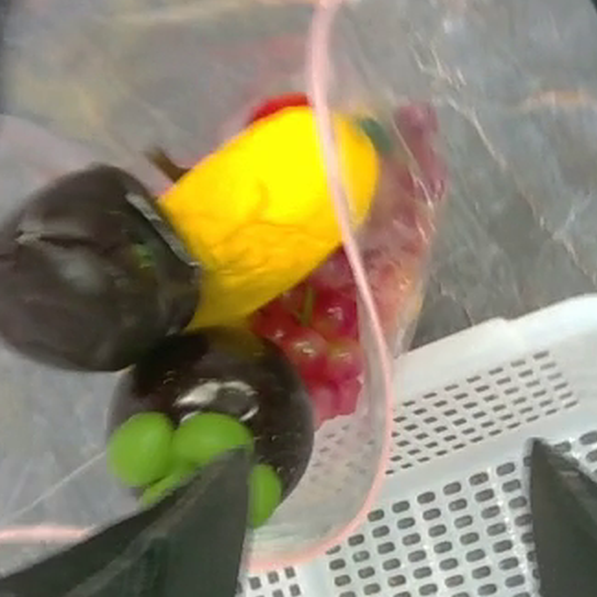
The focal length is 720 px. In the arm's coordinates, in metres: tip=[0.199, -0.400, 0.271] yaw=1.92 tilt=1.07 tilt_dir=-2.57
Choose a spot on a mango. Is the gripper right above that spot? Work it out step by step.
Mango: at (267, 206)
Spot straight below the gripper: (565, 473)
Offset right in the picture ≈ -0.054 m
Offset up in the picture ≈ 0.077 m
Picture right, in the arm's axes = (cos(yaw), sin(yaw)) = (cos(1.92), sin(1.92)) = (-0.342, 0.940)
Picture up, in the arm's axes = (-sin(yaw), cos(yaw)) = (-0.940, -0.342)
Move = offset right × picture right + offset up × picture up = -0.054 × (-0.342, 0.940) + 0.077 × (-0.940, -0.342) = (-0.054, -0.077) m
Target = tip + move = (0.199, -0.400) + (-0.054, -0.077) = (0.145, -0.477) m
Distance to move = √((-0.054)² + (-0.077)²) = 0.094 m
Lined up (within 0.02 m)? 0.094 ≥ 0.02, so no
